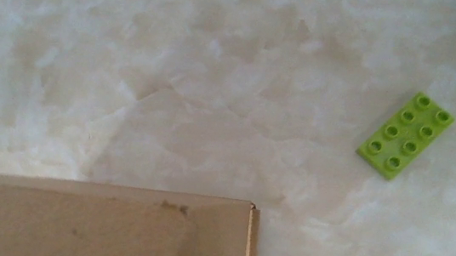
* **the green brick at 421,121 max extent (centimetres):** 6
* **width across the green brick at 421,121 (centimetres):** 3
* **distance camera to the green brick at 421,121 (centimetres):** 24
